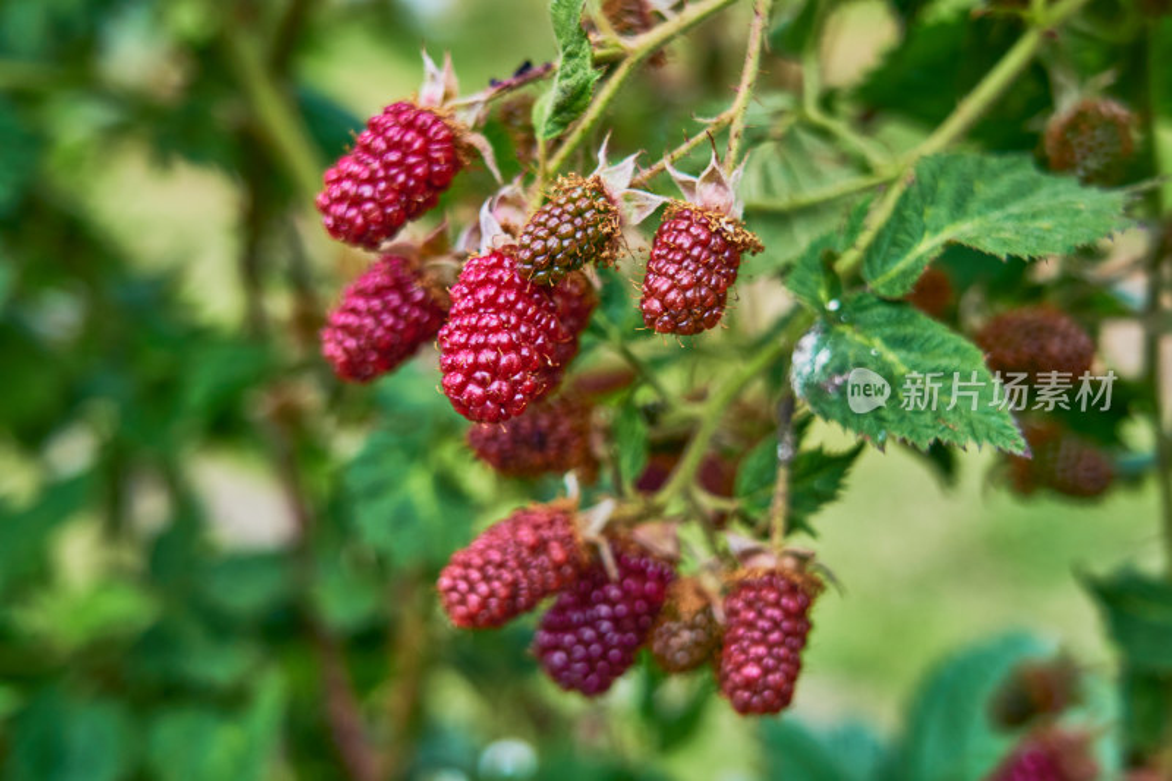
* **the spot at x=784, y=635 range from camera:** 12in.
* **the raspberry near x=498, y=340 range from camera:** 11in.
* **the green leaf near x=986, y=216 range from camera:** 12in.
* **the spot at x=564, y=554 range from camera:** 12in.
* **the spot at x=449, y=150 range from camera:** 12in.
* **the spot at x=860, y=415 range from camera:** 11in.
